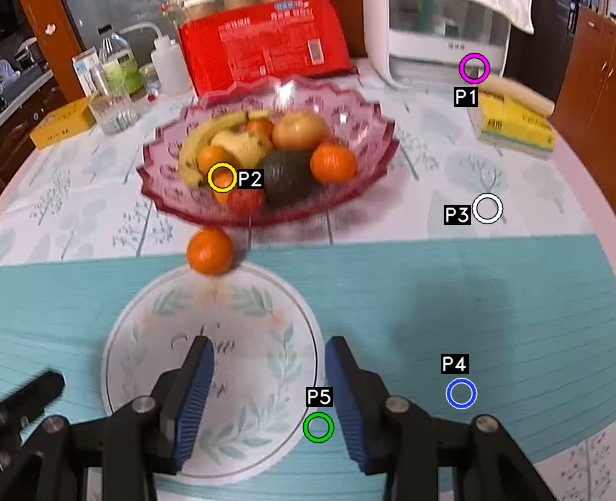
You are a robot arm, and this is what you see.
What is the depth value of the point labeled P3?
12.8 in
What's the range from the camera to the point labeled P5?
8.2 in
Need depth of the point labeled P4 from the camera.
8.4 in
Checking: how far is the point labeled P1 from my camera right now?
17.1 in
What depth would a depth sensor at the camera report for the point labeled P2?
11.9 in
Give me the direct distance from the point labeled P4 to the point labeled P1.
20.4 in
